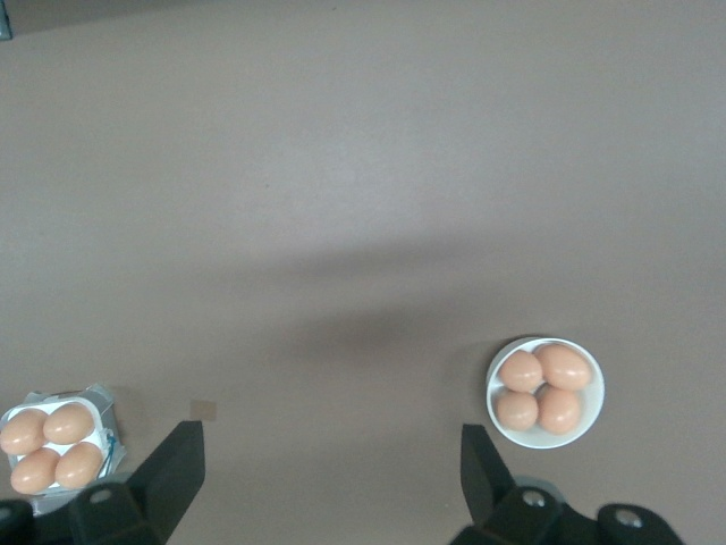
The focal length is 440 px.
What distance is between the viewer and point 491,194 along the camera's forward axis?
46.3 centimetres

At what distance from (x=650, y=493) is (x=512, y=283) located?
1.007 ft

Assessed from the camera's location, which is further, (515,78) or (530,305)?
(530,305)

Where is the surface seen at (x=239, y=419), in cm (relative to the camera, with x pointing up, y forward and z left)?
(-16.5, 49.7, 14.3)

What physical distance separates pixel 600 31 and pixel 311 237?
363 millimetres

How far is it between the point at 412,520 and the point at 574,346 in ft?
0.912

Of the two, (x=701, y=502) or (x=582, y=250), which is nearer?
(x=582, y=250)

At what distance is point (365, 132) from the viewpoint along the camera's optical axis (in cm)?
45.4

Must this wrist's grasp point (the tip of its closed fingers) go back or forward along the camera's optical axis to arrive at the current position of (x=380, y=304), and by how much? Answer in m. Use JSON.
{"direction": "forward", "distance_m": 0.316}

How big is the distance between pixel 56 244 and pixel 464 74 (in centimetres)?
46.8

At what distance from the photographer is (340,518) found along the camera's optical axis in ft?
1.689

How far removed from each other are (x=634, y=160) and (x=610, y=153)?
0.027 m

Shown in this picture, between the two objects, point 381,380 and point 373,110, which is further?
point 381,380

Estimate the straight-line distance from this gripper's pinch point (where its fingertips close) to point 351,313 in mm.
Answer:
317

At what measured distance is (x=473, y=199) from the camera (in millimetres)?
464

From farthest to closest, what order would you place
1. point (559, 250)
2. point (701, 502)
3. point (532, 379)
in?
point (701, 502) > point (559, 250) > point (532, 379)

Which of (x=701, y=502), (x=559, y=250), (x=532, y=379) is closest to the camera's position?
(x=532, y=379)

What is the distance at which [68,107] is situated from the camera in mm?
449

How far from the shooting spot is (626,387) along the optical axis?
1.621 ft

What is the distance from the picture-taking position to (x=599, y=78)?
0.448 metres

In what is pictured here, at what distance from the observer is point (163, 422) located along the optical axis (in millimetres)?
498

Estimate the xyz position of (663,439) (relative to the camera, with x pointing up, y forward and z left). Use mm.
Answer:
(-192, 503, -344)

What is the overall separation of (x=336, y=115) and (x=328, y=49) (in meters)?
0.065

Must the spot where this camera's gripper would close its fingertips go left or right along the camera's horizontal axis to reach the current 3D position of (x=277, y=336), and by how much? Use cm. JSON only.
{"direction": "left", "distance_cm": 8.7}

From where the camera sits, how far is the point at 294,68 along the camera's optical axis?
0.445m

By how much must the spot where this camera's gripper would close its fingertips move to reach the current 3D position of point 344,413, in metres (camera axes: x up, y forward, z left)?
(-0.098, 0.333, 0.014)

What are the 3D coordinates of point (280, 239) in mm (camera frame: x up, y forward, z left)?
(38, 469, 91)
